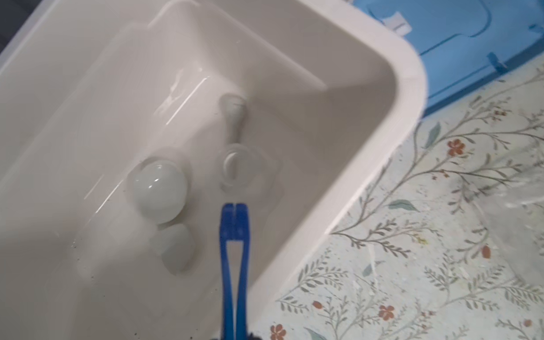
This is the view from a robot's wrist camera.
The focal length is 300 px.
**Guess how far the spot at x=420, y=314 is from the lens.**
Along the camera's viewing axis, the spot at x=420, y=314 is 28.9 cm out.

**When you look at this photo, can you tell me which of the two, the spot at x=267, y=68 or the spot at x=246, y=126, is positioned farther away from the camera that took it?**
Measured from the camera, the farther of the spot at x=267, y=68 and the spot at x=246, y=126 is the spot at x=246, y=126.

**Camera-to-spot at x=266, y=162 range?**
The camera's distance to the spot at x=266, y=162 comes out to 33.2 cm.

**Let me know the depth of the spot at x=297, y=6.**
The camera depth at the spot at x=297, y=6 is 17.4 cm.

